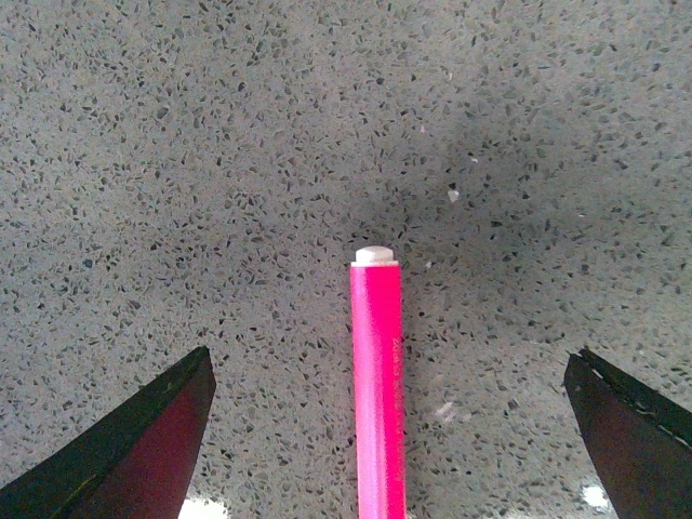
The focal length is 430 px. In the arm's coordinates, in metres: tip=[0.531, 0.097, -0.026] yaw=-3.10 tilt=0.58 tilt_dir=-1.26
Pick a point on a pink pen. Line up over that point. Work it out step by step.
Pink pen: pixel (378, 378)
Going straight down, the gripper lands at: (389, 341)
Gap right in the image ~ -0.003 m
Gap up in the image ~ -0.011 m
Image right, in the arm's axes = (cos(yaw), sin(yaw)) = (cos(-3.10), sin(-3.10)) = (-0.999, -0.042)
Image up, in the arm's axes = (-sin(yaw), cos(yaw)) = (0.042, -0.999)
Move = gap right * image right + gap up * image up = -0.003 * (-0.999, -0.042) + (-0.011) * (0.042, -0.999) = (0.003, 0.011) m
New position = tip + move = (0.531, 0.097) + (0.003, 0.011) = (0.534, 0.108) m
Distance to move = sqrt(0.003**2 + 0.011**2) = 0.011 m
Already lined up (within 0.02 m)? 0.011 < 0.02, so yes
